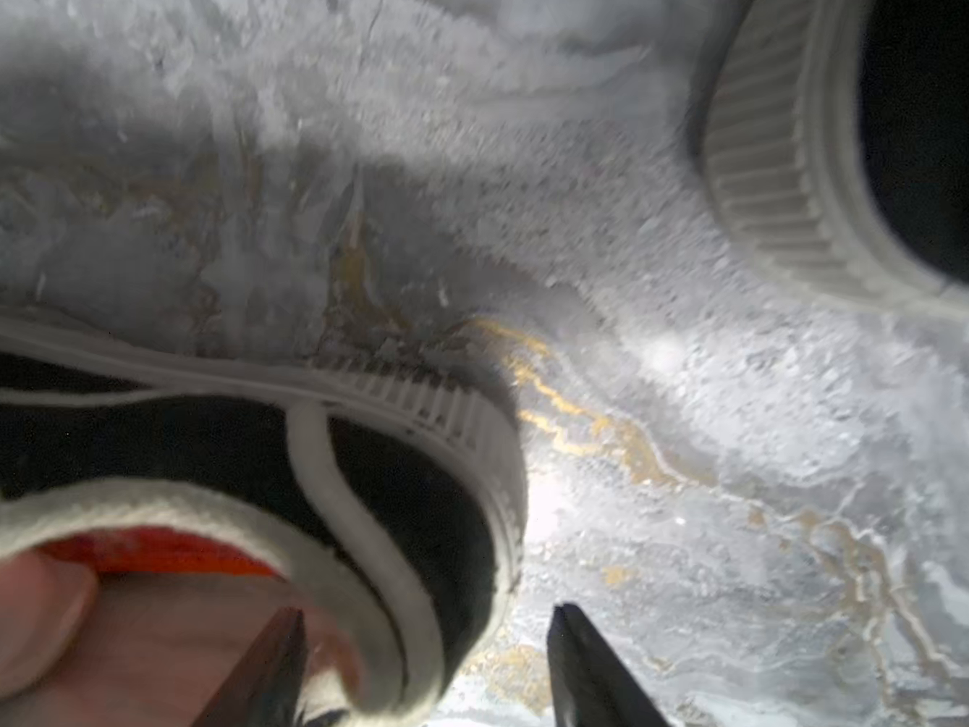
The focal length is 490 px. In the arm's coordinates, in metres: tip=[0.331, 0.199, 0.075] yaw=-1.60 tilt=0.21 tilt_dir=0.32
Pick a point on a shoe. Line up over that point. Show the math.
Shoe: pixel (928, 128)
Where the gripper would land: (449, 469)
Offset right in the picture ~ 0.075 m
Offset up in the picture ~ 0.086 m
Picture right, in the arm's axes = (cos(yaw), sin(yaw)) = (cos(-1.60), sin(-1.60)) = (-0.029, -1.000)
Picture up, in the arm's axes = (-sin(yaw), cos(yaw)) = (1.000, -0.029)
Move = offset right * picture right + offset up * picture up = 0.075 * (-0.029, -1.000) + 0.086 * (1.000, -0.029) = (0.084, -0.077) m
Goal = tip + move = (0.331, 0.199) + (0.084, -0.077) = (0.415, 0.122) m
Distance to move = sqrt(0.084**2 + (-0.077)**2) = 0.114 m
Lined up before the move (within 0.02 m)? 0.114 >= 0.02, so no
